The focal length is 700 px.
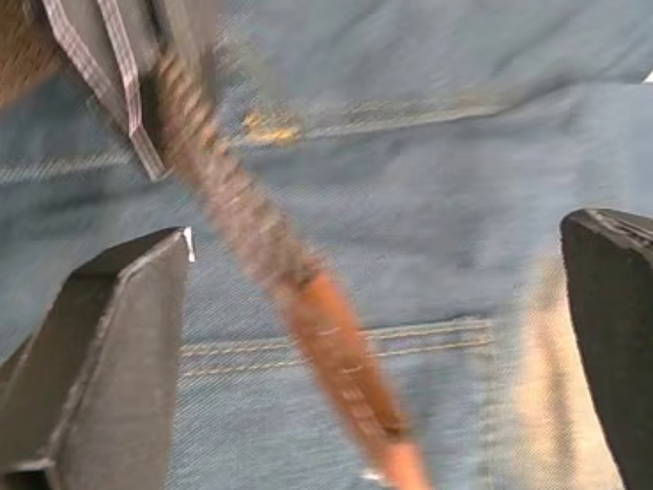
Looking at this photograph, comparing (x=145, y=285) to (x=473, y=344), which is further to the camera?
(x=473, y=344)

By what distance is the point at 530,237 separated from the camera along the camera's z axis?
0.888 feet

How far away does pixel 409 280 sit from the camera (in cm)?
25.0

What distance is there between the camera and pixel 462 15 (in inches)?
11.67

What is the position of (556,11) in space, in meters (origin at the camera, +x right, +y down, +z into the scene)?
(0.109, -0.110, 0.322)

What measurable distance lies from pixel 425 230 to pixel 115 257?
0.577 feet

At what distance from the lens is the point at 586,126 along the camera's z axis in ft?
0.968

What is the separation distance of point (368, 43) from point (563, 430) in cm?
16.8

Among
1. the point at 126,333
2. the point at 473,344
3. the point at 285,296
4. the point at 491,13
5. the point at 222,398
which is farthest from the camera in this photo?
the point at 491,13

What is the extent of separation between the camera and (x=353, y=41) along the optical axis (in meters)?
0.269

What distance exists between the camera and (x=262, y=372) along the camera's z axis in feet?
0.746

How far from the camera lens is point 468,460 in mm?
248

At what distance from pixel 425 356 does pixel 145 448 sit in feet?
0.578

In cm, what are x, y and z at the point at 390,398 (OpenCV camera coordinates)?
(1.0, 2.5, 11.6)

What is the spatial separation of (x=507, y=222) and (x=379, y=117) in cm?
6.3

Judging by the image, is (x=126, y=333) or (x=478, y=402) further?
(x=478, y=402)

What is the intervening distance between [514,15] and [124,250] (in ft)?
0.869

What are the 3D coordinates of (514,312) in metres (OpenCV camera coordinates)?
(0.071, 0.025, 0.267)

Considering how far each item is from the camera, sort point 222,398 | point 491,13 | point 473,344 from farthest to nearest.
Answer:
point 491,13 → point 473,344 → point 222,398

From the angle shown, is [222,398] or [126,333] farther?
[222,398]

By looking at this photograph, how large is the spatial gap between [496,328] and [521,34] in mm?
136

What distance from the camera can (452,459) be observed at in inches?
9.65

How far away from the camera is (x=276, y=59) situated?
254 millimetres
